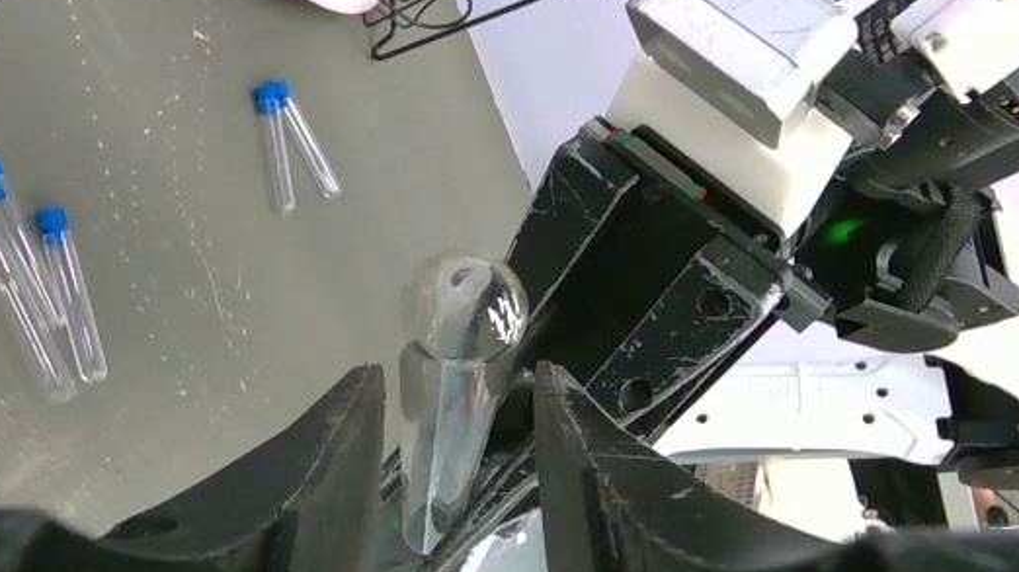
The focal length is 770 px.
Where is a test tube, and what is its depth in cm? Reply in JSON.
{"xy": [53, 219], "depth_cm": 36.9}
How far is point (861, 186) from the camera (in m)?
0.24
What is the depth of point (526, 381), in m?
0.22
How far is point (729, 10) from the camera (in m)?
0.15
